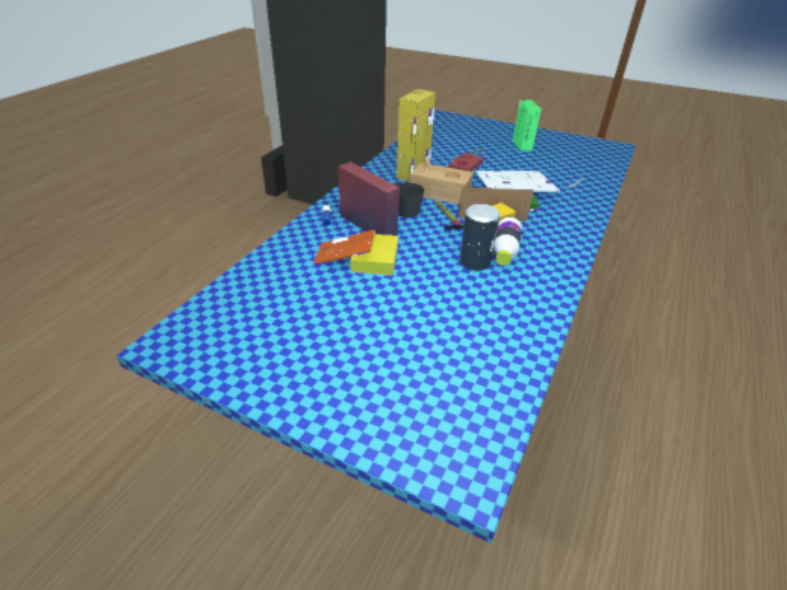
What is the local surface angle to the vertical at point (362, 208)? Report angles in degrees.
around 0 deg

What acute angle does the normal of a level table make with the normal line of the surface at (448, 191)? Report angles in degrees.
around 90 deg

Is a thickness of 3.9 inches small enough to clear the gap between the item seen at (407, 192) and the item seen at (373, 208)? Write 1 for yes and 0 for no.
0

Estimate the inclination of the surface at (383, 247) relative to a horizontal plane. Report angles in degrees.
around 0 deg

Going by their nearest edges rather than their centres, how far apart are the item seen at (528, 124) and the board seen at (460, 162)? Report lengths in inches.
around 6.1 inches

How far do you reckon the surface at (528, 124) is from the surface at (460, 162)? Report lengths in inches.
around 9.5 inches

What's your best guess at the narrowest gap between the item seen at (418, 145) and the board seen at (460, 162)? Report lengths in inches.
around 2.1 inches

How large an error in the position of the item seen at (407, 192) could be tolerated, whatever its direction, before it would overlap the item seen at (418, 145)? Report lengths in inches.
around 4.2 inches

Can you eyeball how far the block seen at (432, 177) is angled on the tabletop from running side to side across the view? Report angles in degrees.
around 22 deg

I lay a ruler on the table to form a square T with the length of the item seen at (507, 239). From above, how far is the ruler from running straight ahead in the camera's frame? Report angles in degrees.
around 75 deg

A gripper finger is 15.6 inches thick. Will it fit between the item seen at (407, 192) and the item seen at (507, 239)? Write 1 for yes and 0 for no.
0

